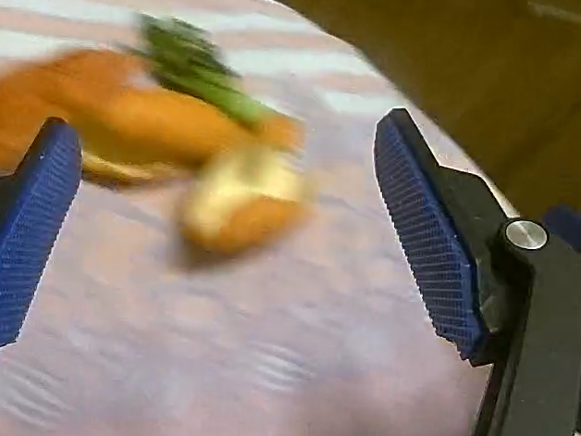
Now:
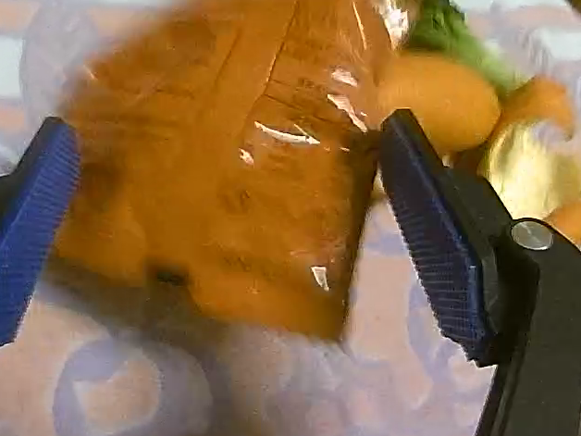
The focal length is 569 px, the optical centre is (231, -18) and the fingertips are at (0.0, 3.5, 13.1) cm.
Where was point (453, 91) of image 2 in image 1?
[206, 124]
